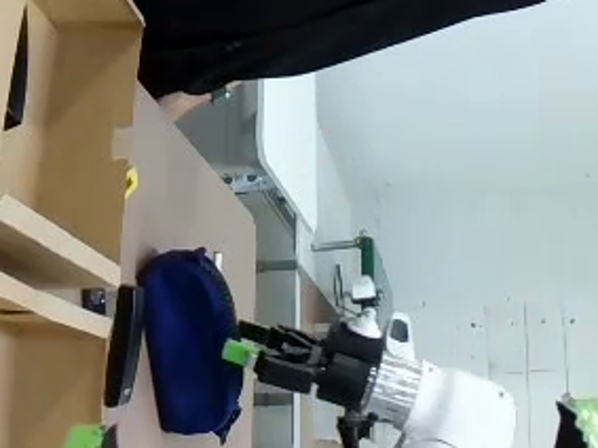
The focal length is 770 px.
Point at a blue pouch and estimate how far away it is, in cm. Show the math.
Location: (191, 309)
Edge pixels: (181, 249), (204, 431)
Size in the image = sqrt((204 - 181)^2 + (431 - 249)^2) = 183 px
True size ≈ 21.7 cm
Distance = focal length * true size / size in the image = 770 * 21.7 / 183 = 91.3 cm
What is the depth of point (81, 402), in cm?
55.7
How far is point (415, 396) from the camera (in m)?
0.818
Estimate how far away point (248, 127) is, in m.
1.535
